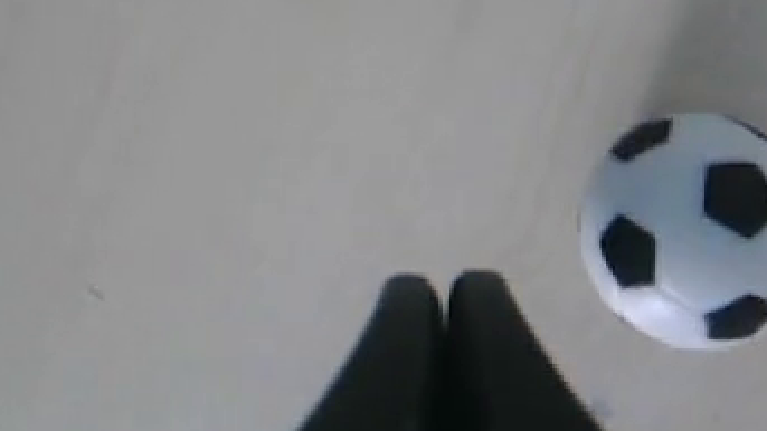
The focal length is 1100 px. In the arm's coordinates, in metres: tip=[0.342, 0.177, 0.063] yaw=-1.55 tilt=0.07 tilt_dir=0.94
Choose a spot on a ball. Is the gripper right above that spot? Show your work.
Ball: pixel (696, 213)
Where the gripper would land: (468, 126)
Error right in the image ≈ 0.033 m
Error up in the image ≈ 0.001 m
Image right, in the arm's axes = (cos(yaw), sin(yaw)) = (cos(-1.55), sin(-1.55)) = (0.021, -1.000)
Image up, in the arm's axes = (-sin(yaw), cos(yaw)) = (1.000, 0.021)
Move = error right * image right + error up * image up = 0.033 * (0.021, -1.000) + 0.001 * (1.000, 0.021) = (0.002, -0.033) m
Target = tip + move = (0.342, 0.177) + (0.002, -0.033) = (0.344, 0.144) m
Distance to move = sqrt(0.002^2 + (-0.033)^2) = 0.033 m
Lined up (within 0.02 m)? 0.033 >= 0.02, so no
